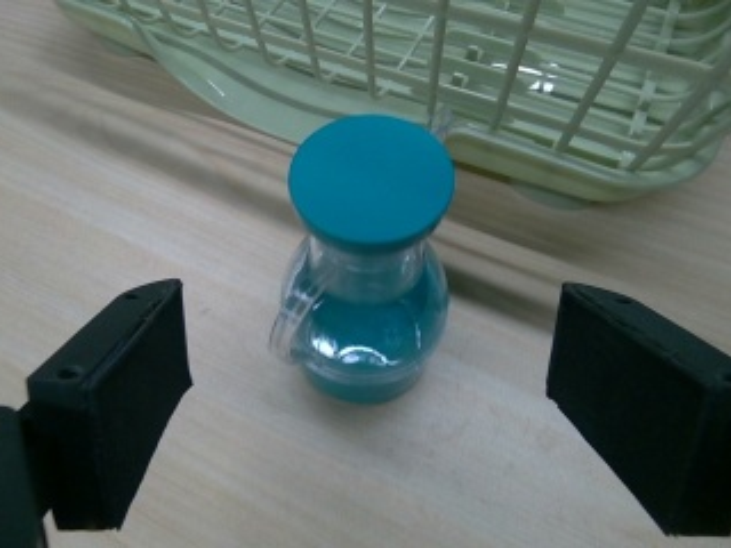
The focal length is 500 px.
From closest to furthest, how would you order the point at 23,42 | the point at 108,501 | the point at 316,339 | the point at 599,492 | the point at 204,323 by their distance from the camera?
the point at 108,501 < the point at 316,339 < the point at 599,492 < the point at 204,323 < the point at 23,42

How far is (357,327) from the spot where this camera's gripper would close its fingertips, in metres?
0.05

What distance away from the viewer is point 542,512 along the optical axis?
0.662ft

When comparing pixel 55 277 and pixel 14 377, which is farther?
pixel 55 277

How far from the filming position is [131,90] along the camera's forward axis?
303 millimetres

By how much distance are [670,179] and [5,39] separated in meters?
0.41

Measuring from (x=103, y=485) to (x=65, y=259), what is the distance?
22.2cm

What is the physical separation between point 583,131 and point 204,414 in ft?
0.65

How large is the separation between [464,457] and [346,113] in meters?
0.19

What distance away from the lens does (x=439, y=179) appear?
0.13 metres

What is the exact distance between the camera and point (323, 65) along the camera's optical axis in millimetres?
276

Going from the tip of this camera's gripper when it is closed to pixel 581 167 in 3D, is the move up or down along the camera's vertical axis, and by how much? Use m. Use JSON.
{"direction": "up", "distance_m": 0.052}

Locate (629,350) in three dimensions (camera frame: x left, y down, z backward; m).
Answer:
(-0.041, 0.012, -0.082)

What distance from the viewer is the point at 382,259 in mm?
127

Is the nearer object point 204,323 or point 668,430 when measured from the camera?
point 668,430

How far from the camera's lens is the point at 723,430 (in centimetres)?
7.0

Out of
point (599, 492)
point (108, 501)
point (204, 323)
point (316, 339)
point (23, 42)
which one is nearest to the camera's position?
point (108, 501)

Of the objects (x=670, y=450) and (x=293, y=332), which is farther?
(x=293, y=332)

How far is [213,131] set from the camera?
0.946 feet

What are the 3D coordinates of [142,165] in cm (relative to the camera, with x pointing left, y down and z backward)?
(12.9, -6.3, -27.6)

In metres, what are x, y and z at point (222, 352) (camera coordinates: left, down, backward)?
(0.067, 0.037, -0.227)

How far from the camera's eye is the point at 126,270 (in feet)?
0.80

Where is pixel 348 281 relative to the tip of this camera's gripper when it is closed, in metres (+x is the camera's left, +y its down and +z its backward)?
(0.004, -0.004, -0.029)

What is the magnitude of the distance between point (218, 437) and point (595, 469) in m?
0.16

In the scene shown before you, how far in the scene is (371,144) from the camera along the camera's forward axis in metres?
0.13

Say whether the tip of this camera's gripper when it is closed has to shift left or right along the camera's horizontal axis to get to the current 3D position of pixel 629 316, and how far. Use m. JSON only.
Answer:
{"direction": "right", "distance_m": 0.045}

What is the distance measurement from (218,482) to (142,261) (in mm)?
118
